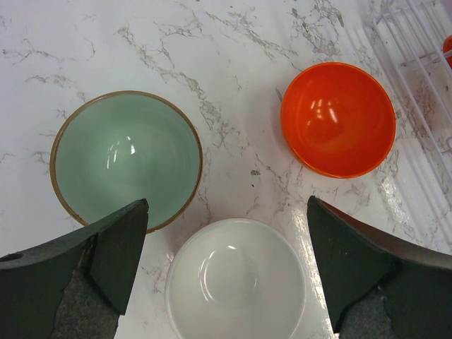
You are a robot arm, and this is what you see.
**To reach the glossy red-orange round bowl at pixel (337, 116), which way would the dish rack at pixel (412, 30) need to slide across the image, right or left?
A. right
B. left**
B. left

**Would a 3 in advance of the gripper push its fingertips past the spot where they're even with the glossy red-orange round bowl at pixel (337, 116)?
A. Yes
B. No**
B. No

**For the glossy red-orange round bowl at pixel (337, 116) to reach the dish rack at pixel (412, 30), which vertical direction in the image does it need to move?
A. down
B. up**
B. up

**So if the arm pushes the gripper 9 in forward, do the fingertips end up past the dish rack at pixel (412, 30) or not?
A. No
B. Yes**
A. No

